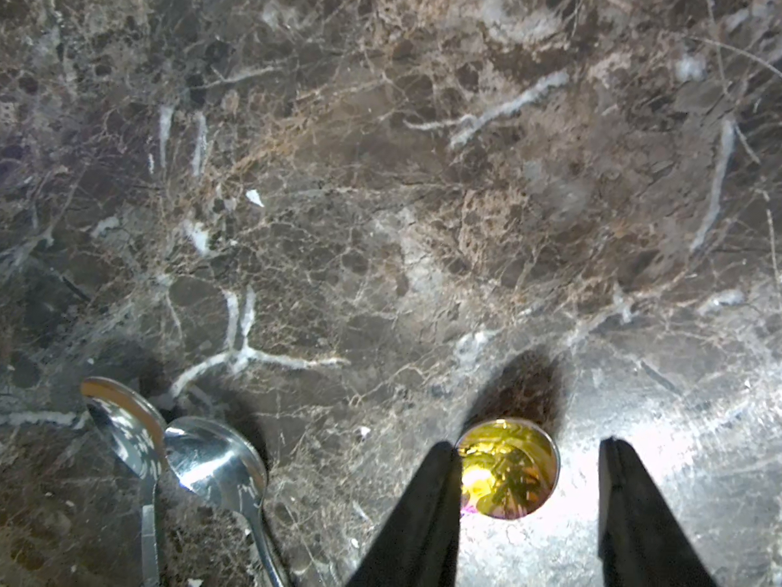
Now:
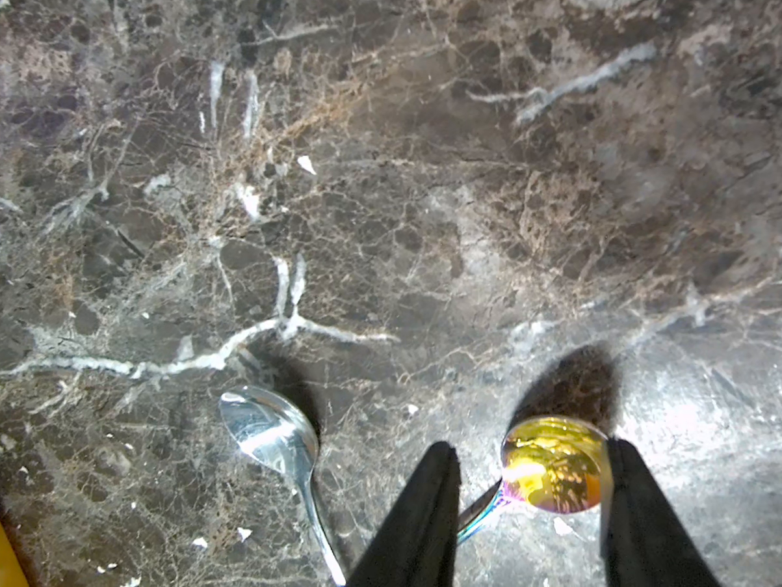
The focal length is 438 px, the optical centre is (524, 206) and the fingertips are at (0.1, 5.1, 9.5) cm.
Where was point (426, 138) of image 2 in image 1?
[368, 166]
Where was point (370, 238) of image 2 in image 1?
[318, 264]
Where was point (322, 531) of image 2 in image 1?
[275, 571]
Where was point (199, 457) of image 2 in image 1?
[147, 506]
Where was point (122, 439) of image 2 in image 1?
[62, 496]
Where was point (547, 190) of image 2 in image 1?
[481, 207]
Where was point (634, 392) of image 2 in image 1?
[573, 391]
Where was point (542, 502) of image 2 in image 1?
[492, 511]
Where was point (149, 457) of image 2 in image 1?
[91, 512]
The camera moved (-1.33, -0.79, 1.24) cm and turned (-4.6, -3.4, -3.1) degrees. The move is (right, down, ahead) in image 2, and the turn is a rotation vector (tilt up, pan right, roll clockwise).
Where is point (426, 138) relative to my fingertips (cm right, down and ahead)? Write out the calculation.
In image 1: (368, 166)
Lens distortion: small
Corrected for the turn = (368, 166) rotated by (4.6, 3.4, 3.1) degrees = (398, 124)
Parallax in x = 398 - 426 = -28 px
Pixels from centre = 398 - 524 = -126 px
Depth = (focal length * move right - pixels from centre * move ahead) / parallax = (438 * (-1.33) - (-126) * 1.24) / (-28) = (-582.54 - (-156.24)) / (-28) = -426.3 / (-28) = 15.2 cm
Right of the camera ≈ -3.4 cm
Down from the camera ≈ -2.2 cm
Offset = (right, down, depth) - fingertips = (-3.4, -2.2, 15.2) - (0.1, 5.1, 9.5) = (-3.5, -7.3, 5.7) cm
Between the fingers? no
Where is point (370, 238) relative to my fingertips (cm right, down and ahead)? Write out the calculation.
In image 1: (318, 264)
Lens distortion: small
Corrected for the turn = (318, 264) rotated by (4.6, 3.4, 3.1) degrees = (348, 217)
Parallax in x = 348 - 370 = -22 px
Pixels from centre = 348 - 524 = -176 px
Depth = (focal length * move right - pixels from centre * move ahead) / parallax = (438 * (-1.33) - (-176) * 1.24) / (-22) = (-582.54 - (-218.24)) / (-22) = -364.3 / (-22) = 16.6 cm
Right of the camera = (x - centre x) * depth / focal length = (370 - 524) * 16.6 / 438 = -5.8 cm
Down from the camera = (y - centre y) * depth / focal length = (238 - 206) * 16.6 / 438 = 1.2 cm
Offset = (right, down, depth) - fingertips = (-5.8, 1.2, 16.6) - (0.1, 5.1, 9.5) = (-5.9, -3.9, 7.1) cm
Between the fingers? no
